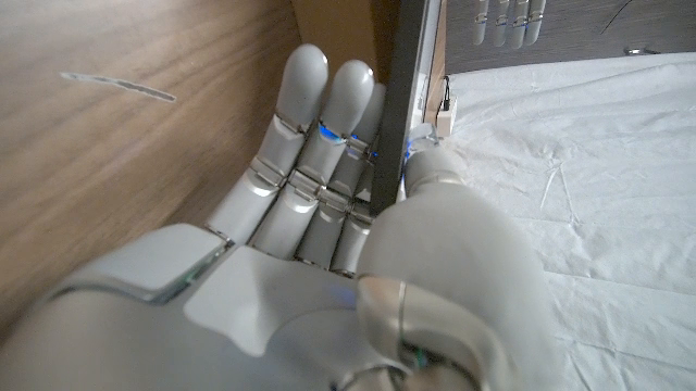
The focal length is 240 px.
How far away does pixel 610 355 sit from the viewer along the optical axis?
35.5 centimetres

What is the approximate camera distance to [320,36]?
7.38 inches

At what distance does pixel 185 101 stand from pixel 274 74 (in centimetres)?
7.0

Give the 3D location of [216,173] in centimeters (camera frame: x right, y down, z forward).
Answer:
(-7.7, -1.6, 14.7)

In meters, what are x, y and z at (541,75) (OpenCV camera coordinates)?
(0.749, -0.441, 0.913)

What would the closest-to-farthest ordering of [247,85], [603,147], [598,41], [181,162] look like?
[181,162], [247,85], [603,147], [598,41]

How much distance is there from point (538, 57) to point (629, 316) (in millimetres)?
1631

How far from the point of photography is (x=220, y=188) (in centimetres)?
15.0

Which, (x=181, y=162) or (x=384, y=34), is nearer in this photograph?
(x=181, y=162)

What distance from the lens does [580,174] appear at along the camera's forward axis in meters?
0.580

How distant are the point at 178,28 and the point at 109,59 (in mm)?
36

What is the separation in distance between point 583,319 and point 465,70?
105.3 centimetres

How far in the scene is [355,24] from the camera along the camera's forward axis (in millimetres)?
170

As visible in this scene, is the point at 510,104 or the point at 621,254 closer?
the point at 621,254

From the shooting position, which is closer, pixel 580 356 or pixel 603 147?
pixel 580 356

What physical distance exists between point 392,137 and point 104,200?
12.3 cm

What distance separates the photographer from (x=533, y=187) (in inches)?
23.19

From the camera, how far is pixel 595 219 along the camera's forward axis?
496mm

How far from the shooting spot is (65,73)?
0.293 ft

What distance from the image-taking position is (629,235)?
458mm

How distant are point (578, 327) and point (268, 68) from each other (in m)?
0.555

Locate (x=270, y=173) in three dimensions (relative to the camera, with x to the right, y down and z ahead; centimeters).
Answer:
(-2.8, -1.0, 9.3)

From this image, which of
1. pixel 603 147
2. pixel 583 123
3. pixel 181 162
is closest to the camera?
pixel 181 162
